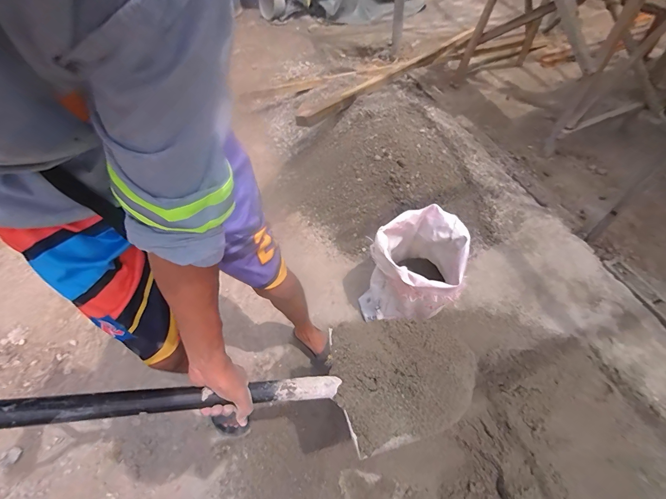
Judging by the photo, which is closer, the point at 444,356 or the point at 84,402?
the point at 84,402

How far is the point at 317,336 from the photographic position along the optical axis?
1006 mm

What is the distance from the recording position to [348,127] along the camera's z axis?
5.810 feet

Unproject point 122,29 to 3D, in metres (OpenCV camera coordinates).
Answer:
(-0.097, -0.101, 0.147)

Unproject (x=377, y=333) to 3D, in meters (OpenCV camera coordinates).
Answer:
(0.094, 0.177, 0.667)

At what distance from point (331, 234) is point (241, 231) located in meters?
0.900

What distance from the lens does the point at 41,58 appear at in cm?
16.1

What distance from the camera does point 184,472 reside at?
87.1cm

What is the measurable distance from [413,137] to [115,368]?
1546 millimetres

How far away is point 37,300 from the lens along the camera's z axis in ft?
3.989

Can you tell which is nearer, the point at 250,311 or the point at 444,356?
the point at 444,356

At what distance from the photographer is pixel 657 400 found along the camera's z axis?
3.488ft

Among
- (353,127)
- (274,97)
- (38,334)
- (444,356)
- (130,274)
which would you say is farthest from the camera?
(274,97)

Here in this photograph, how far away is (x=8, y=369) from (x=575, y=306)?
6.744 ft

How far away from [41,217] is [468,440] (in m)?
1.083

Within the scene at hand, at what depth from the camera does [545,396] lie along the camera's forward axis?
976 millimetres

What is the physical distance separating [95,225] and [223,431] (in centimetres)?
73.4

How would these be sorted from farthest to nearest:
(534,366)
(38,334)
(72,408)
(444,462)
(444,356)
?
(38,334), (534,366), (444,462), (444,356), (72,408)

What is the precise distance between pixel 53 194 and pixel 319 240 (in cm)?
106.1

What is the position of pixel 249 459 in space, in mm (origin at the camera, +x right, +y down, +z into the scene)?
(-240, 604, 914)

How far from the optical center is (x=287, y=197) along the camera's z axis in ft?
5.485

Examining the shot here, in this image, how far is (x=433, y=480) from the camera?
2.875 ft
